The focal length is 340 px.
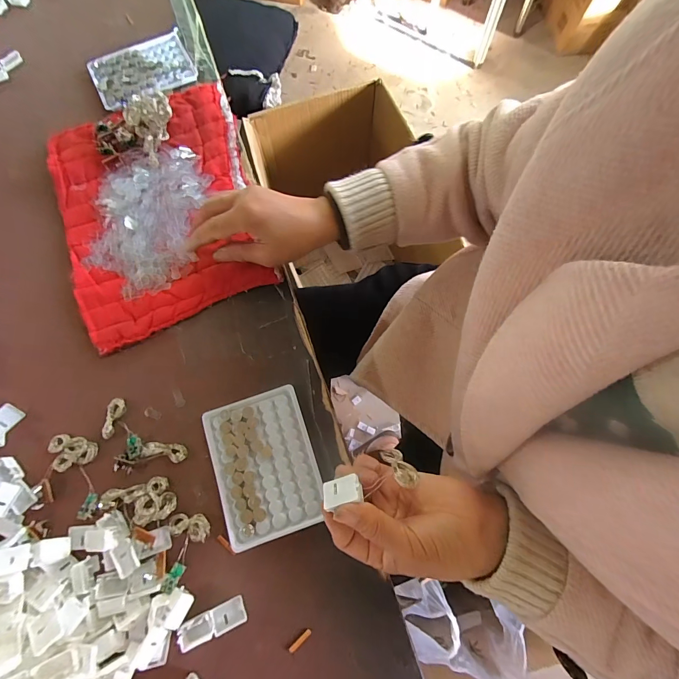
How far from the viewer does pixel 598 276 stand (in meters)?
0.161

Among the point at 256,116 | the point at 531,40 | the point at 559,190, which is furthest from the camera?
the point at 531,40

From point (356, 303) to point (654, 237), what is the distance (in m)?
0.399

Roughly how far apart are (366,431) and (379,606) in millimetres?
723

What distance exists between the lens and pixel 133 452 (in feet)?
1.049

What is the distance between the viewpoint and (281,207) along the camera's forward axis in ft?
1.049

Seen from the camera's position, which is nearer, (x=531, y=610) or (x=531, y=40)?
(x=531, y=610)

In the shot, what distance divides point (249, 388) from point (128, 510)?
0.505ft

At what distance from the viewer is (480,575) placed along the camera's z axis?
236 millimetres

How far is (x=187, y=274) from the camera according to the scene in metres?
0.380

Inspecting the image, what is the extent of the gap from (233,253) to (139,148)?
0.217 metres

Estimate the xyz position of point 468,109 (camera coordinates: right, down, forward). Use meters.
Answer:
(0.501, -0.891, 1.305)

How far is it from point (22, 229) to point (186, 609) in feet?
1.506

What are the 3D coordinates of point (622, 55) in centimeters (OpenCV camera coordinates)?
(13.5, -13.5, 16.0)

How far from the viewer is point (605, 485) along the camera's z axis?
189 millimetres

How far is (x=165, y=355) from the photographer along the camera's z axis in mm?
360

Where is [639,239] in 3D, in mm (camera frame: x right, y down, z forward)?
(156, -52, 175)

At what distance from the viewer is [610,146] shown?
0.164 metres

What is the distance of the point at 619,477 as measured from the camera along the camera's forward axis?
18.1cm

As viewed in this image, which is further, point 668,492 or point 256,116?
point 256,116

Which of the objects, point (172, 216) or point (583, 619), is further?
point (172, 216)

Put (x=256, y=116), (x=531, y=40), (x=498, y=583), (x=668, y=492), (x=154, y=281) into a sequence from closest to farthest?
(x=668, y=492) < (x=498, y=583) < (x=154, y=281) < (x=256, y=116) < (x=531, y=40)
